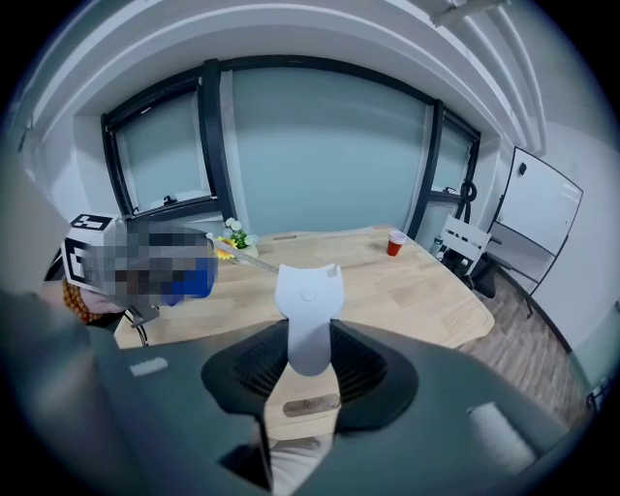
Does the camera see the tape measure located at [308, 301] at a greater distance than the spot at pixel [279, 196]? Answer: no
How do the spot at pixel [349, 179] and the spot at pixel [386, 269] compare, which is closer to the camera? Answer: the spot at pixel [386, 269]
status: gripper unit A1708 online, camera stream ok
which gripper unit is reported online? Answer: Gripper unit A1708 is online.
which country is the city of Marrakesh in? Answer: Marrakesh is in Morocco.
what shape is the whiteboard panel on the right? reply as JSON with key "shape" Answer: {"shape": "rectangular"}
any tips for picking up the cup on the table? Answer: Grip the sides gently, keep it upright.
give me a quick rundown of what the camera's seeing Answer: It's a fisheye view of a room with a light wooden table in front of large frosted-looking window panels. There's a cup and some flowers on the table, a whiteboard and a white chair off to the right, and a partly pixelated area on the left. The dark gripper fingers are in the foreground.
